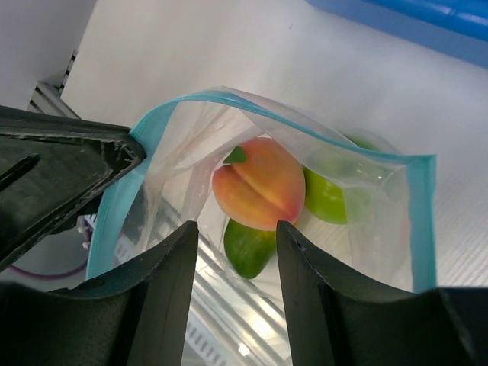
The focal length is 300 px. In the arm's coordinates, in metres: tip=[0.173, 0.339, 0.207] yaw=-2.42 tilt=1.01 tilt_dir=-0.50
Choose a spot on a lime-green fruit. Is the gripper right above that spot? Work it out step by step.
Lime-green fruit: at (249, 247)
Spot straight below the gripper: (297, 217)
Error right in the image ≈ -0.064 m
Error up in the image ≈ -0.035 m
Image right, in the arm's axes = (cos(yaw), sin(yaw)) = (cos(-2.42), sin(-2.42)) = (-0.751, -0.661)
Image up, in the arm's axes = (-sin(yaw), cos(yaw)) = (0.661, -0.751)
Move = error right * image right + error up * image up = -0.064 * (-0.751, -0.661) + (-0.035) * (0.661, -0.751) = (0.025, 0.069) m
Target = tip + move = (0.173, 0.339) + (0.025, 0.069) = (0.198, 0.408) m
Length of the move = sqrt(0.025^2 + 0.069^2) = 0.073 m
Lined up (within 0.02 m)? 0.073 >= 0.02, so no
